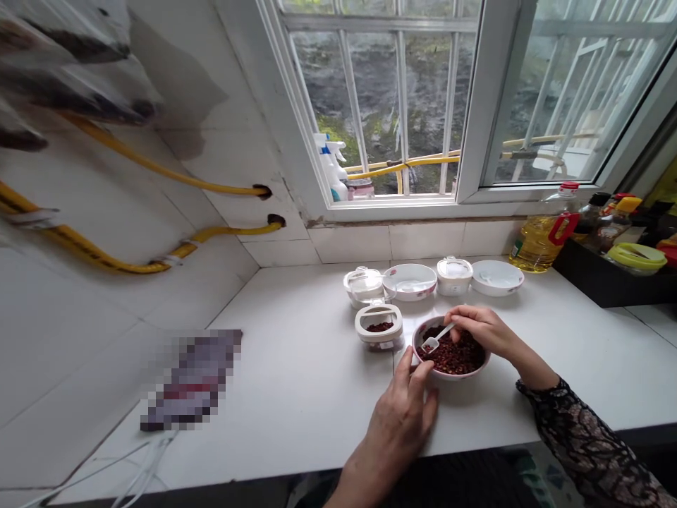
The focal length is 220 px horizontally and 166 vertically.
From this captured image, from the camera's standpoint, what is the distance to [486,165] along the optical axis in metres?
0.442

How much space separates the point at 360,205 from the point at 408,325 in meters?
0.398

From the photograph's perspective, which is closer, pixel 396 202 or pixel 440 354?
pixel 440 354

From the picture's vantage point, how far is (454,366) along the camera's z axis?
0.937ft

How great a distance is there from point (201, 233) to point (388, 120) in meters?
8.980

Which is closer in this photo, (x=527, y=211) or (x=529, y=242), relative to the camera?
(x=529, y=242)

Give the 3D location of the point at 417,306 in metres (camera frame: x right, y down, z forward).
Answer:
(0.168, 0.155, 0.465)

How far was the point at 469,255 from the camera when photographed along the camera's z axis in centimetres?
56.2

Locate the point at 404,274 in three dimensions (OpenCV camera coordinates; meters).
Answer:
(0.150, 0.065, 0.503)

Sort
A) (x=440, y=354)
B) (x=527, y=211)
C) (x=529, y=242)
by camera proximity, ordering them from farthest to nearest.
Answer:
(x=527, y=211) > (x=529, y=242) > (x=440, y=354)

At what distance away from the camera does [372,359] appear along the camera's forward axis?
37.1 cm

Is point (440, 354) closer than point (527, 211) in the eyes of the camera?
Yes

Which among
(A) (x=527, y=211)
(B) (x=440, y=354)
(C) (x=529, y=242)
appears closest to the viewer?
(B) (x=440, y=354)

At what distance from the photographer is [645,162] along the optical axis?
31.5cm

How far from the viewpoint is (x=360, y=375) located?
13.77 inches

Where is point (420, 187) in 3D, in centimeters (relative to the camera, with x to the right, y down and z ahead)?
(265.6, -303.0, 706.8)

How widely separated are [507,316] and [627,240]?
0.363 metres

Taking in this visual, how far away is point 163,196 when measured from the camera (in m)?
0.517

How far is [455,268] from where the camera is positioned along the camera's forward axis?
0.420 m

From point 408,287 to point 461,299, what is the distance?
0.422 ft

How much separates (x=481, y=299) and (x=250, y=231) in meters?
0.566

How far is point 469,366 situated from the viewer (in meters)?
0.278

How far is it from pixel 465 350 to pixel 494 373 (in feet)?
0.186
